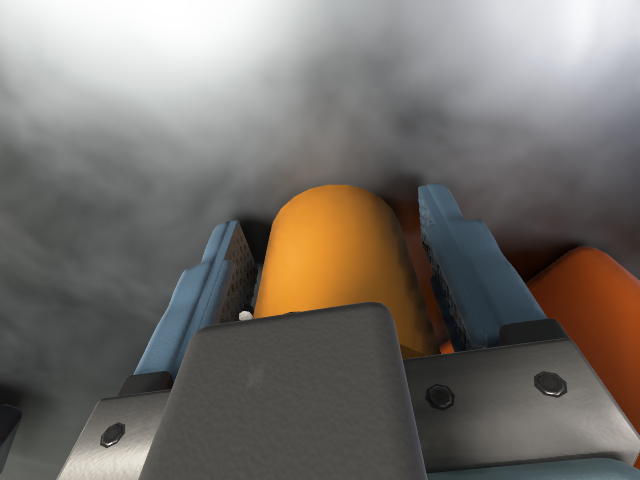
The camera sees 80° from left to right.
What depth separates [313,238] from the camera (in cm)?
12.6

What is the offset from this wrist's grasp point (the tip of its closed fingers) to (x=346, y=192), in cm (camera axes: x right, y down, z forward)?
(0.5, -1.5, -0.8)

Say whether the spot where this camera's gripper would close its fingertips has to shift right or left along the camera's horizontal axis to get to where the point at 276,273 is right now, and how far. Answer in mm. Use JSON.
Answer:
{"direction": "left", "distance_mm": 19}

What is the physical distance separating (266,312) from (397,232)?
0.204 feet

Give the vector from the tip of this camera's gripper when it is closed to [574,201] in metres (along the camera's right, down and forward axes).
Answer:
(0.102, -0.013, 0.001)

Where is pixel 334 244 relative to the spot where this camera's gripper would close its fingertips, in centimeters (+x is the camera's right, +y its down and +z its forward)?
(0.0, 0.5, -3.8)

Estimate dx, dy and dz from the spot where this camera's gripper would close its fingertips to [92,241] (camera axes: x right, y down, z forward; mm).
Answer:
(-108, 4, 14)

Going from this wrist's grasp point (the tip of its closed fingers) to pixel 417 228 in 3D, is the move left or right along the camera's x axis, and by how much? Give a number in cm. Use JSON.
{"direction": "right", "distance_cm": 3.8}

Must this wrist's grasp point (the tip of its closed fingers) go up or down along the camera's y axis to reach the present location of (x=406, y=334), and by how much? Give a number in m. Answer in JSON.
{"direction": "down", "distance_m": 0.027}

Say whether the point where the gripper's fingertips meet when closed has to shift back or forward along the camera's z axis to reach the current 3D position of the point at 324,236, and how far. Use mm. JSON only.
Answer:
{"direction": "back", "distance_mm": 33}

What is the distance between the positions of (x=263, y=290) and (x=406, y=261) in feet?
0.16

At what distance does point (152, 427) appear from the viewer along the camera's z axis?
7.1cm

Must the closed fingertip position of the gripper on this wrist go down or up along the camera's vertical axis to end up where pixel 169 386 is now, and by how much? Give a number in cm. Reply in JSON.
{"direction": "down", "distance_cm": 3.9}

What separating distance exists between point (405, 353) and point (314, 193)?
0.261 feet

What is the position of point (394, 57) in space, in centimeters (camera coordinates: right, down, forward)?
(2.5, -6.2, 12.8)

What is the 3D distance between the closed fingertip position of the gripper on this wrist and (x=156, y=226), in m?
0.08

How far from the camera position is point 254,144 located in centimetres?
14.6

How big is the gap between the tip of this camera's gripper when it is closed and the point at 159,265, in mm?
86

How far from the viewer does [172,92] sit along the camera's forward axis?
5.31 inches

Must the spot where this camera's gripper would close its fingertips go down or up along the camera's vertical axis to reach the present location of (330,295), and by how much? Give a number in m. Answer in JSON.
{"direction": "down", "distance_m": 0.018}
